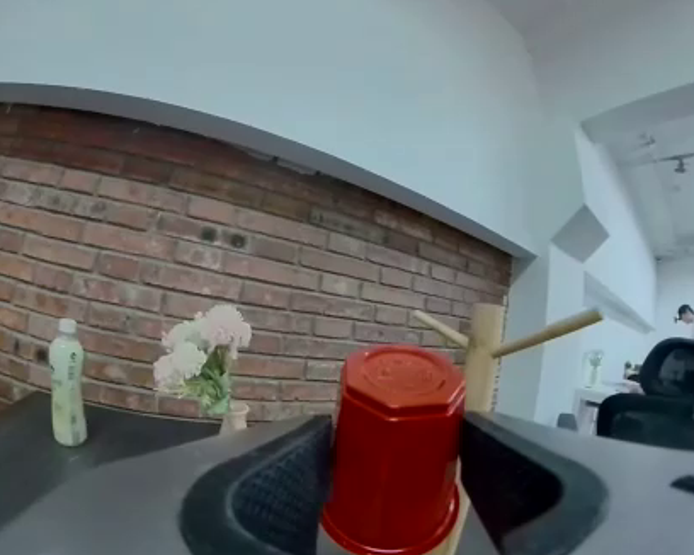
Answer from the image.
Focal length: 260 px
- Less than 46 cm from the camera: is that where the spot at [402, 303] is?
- no
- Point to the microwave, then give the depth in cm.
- This photo doesn't show any microwave.
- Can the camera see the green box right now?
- no
